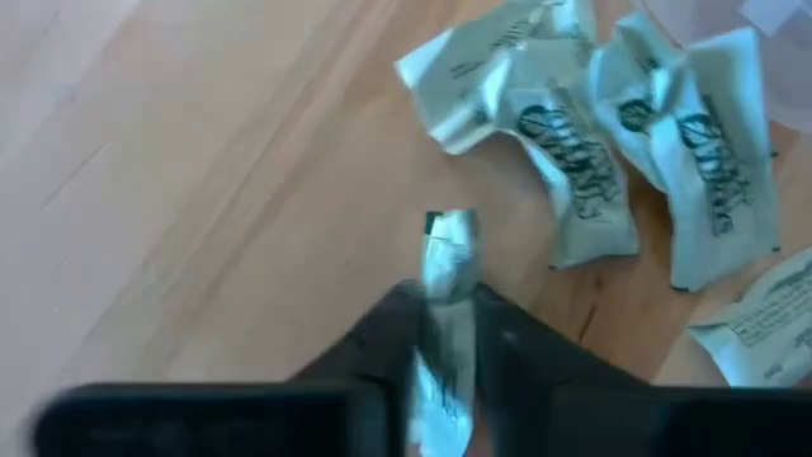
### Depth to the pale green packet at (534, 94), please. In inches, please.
4.1

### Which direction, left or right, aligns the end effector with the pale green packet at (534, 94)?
right

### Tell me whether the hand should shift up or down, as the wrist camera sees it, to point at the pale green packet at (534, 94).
up

